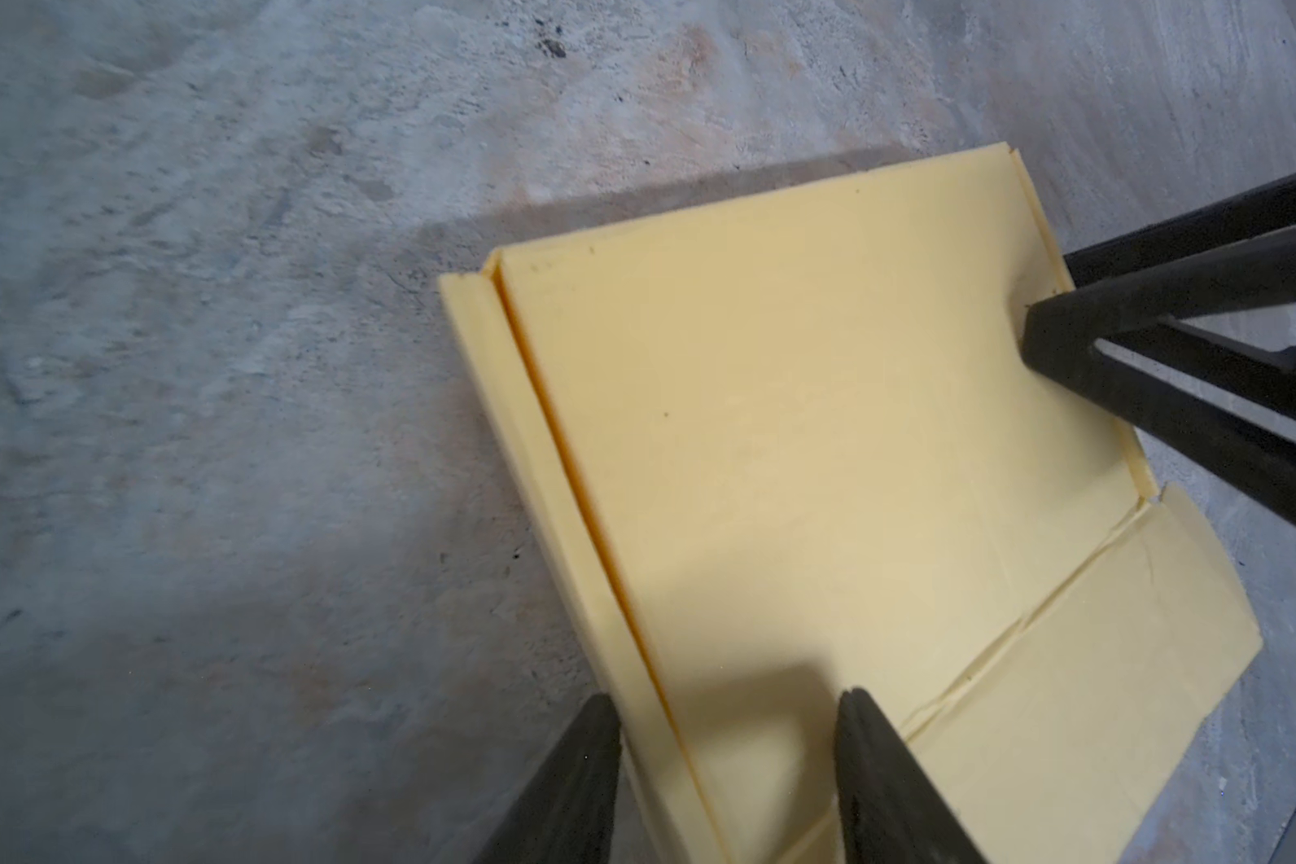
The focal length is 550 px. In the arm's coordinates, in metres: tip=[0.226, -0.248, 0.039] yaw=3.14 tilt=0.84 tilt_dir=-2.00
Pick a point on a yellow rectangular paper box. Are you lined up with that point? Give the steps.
Yellow rectangular paper box: pixel (826, 502)
Going straight down, the gripper lands at: (721, 723)
Error right in the picture: about 0.019 m
Error up in the picture: about 0.035 m
Picture right, in the arm's axes = (cos(yaw), sin(yaw)) = (cos(3.14), sin(3.14)) = (-1.000, 0.002)
Picture up, in the arm's axes = (-sin(yaw), cos(yaw)) = (-0.002, -1.000)
Move = error right * picture right + error up * picture up = 0.019 * (-1.000, 0.002) + 0.035 * (-0.002, -1.000) = (-0.019, -0.035) m
Goal = tip + move = (0.226, -0.248) + (-0.019, -0.035) = (0.207, -0.283) m
Length of the move = sqrt((-0.019)^2 + (-0.035)^2) = 0.040 m
Lined up (within 0.02 m)? 0.040 >= 0.02, so no
